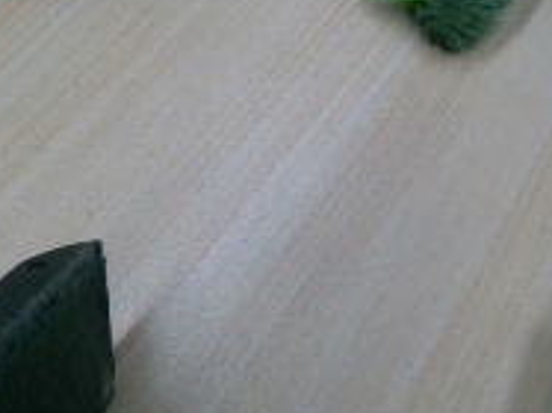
Query: quick q: pixel column 447, row 278 under 1.8 in from the cam?
Result: Nope.
Query: Which is farther out, pixel column 237, row 84 or pixel column 16, row 399?
Result: Pixel column 237, row 84.
Query: Which is the more faraway one, pixel column 376, row 343 or pixel column 4, row 69?
Result: Pixel column 4, row 69.
Query: What depth does the camera see pixel column 308, row 299 at?
Result: Approx. 4.3 in.
Query: camera to pixel column 84, row 387 distance pls
Result: Approx. 3.2 in.
Query: How distant is pixel column 16, row 399 from pixel column 4, row 69?
Result: Approx. 3.7 in.
